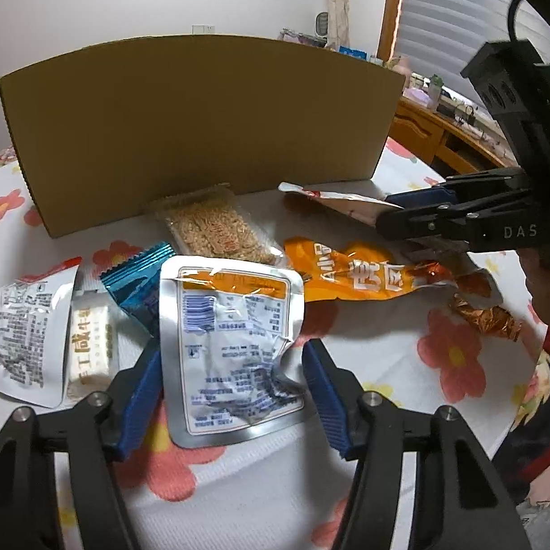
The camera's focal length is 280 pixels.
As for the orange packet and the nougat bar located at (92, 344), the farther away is the orange packet.
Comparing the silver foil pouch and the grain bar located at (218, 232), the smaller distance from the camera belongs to the silver foil pouch.
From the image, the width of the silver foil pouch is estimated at 5.3 cm.
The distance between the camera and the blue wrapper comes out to 11.9 cm.
